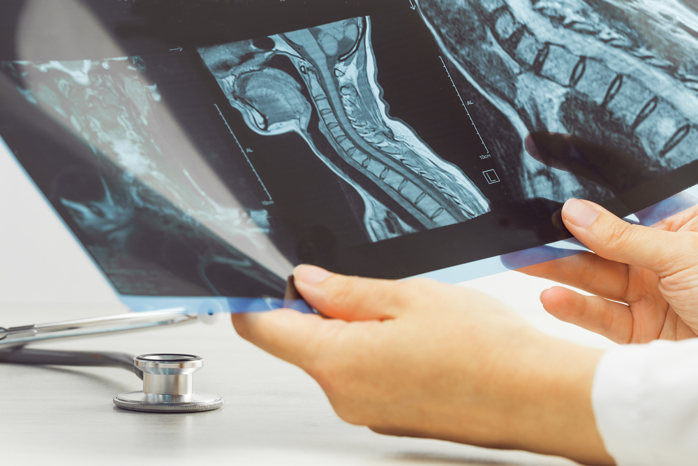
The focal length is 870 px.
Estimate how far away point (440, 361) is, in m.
0.278
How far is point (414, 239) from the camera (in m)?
0.363
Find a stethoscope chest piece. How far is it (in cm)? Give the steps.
Position in the image: (168, 386)
Endpoints: (115, 396), (223, 399)
Apparent size = √((223 − 115)² + (399 − 396)²) = 108 px
Physical size ≈ 4.5 cm
Distance from the camera = focal length × physical size ÷ apparent size = 870 × 4.5 ÷ 108 = 36.2 cm
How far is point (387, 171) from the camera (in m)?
0.370
